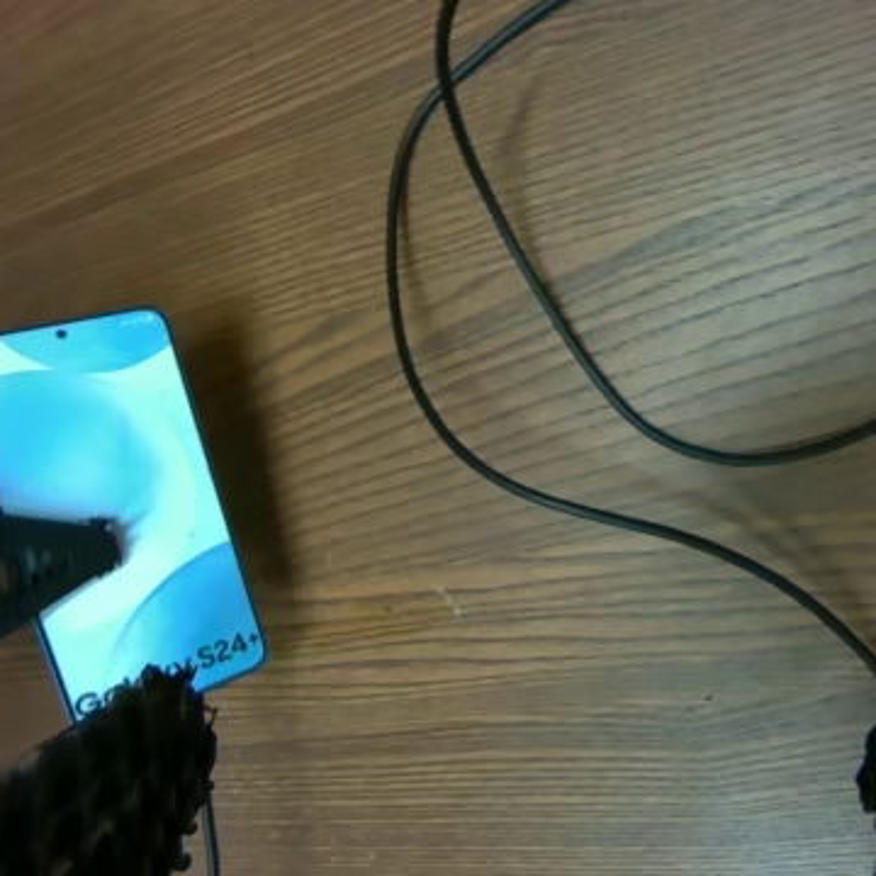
fingertips—the phone @ 69,388 distance?
1) 28 cm 2) 14 cm 3) 55 cm 4) 108 cm
1
